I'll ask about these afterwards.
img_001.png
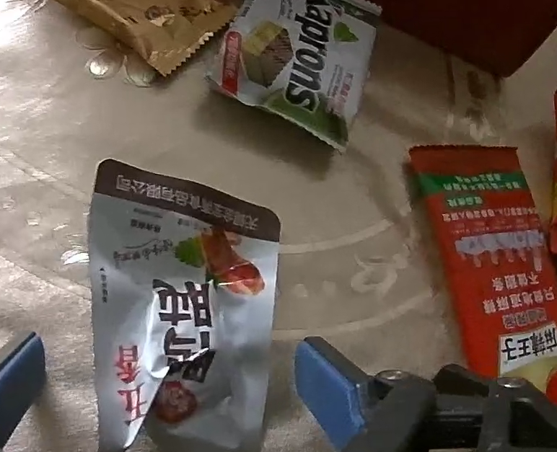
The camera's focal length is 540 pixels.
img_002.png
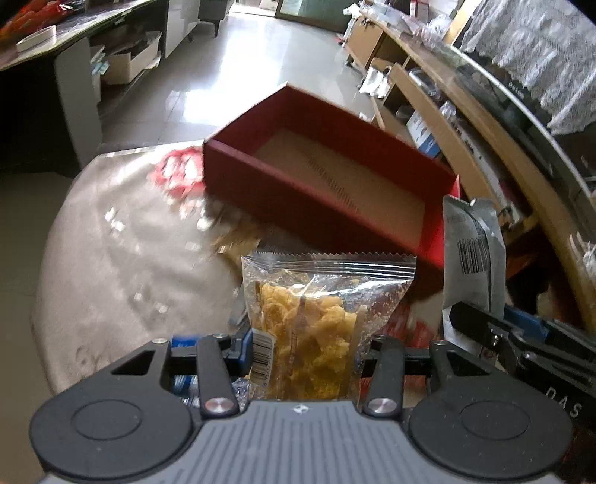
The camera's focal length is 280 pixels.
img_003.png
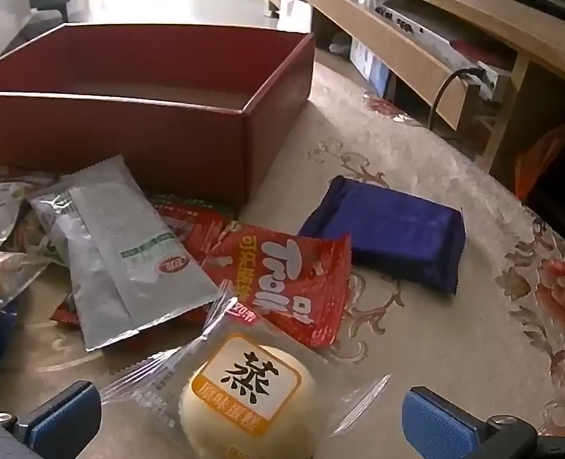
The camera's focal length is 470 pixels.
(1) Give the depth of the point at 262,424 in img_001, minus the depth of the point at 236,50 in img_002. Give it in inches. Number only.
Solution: -38.8
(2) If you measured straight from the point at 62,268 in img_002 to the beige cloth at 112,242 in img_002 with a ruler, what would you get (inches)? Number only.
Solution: 2.5
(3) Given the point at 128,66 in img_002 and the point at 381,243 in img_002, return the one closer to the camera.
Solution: point at 381,243 in img_002
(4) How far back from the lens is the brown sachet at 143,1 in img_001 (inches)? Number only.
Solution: 7.9
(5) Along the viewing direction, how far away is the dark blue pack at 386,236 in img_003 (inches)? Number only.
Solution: 11.3
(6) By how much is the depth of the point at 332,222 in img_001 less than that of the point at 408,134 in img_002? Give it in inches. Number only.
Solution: 24.5
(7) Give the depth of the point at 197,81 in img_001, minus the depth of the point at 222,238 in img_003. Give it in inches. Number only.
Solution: -2.3
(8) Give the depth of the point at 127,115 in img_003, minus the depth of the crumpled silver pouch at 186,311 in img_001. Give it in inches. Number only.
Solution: 5.3
